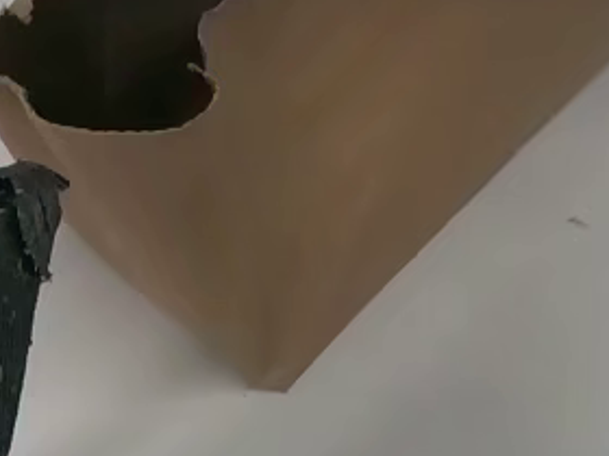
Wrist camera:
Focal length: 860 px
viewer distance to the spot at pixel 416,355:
24.1 centimeters
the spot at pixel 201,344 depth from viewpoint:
23.6 centimeters
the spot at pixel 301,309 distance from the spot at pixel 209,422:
3.7 centimeters
